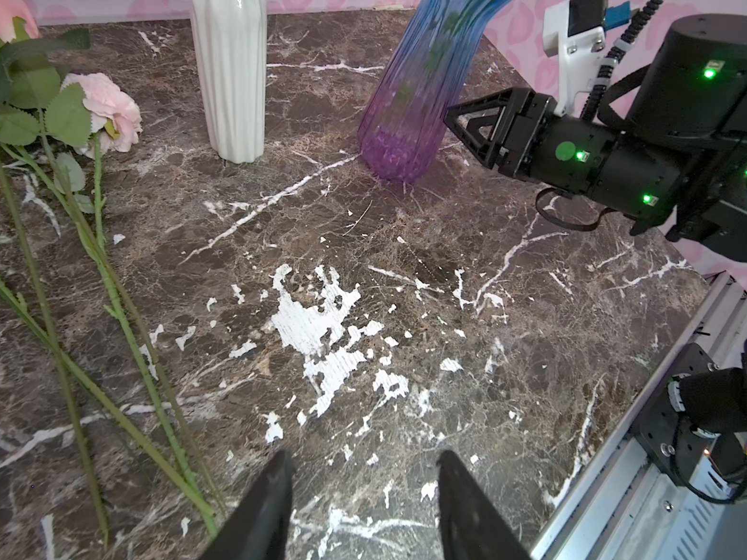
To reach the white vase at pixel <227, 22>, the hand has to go left.
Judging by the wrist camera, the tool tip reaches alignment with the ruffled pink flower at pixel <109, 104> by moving up.
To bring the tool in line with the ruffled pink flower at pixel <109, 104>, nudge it left.
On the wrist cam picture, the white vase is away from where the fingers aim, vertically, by 14.4 cm up.
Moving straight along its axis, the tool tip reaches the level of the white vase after 23.7 cm.
